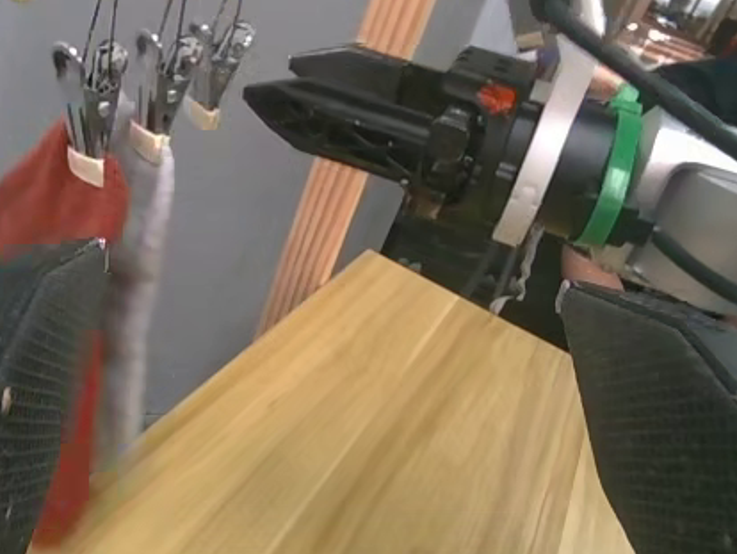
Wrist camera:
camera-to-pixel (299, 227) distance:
60 centimetres
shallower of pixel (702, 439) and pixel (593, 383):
pixel (702, 439)
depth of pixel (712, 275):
24 centimetres
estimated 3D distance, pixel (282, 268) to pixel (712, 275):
43 centimetres
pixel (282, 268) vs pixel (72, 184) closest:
pixel (72, 184)
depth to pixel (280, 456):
44 centimetres
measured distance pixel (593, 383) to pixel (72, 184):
20 centimetres
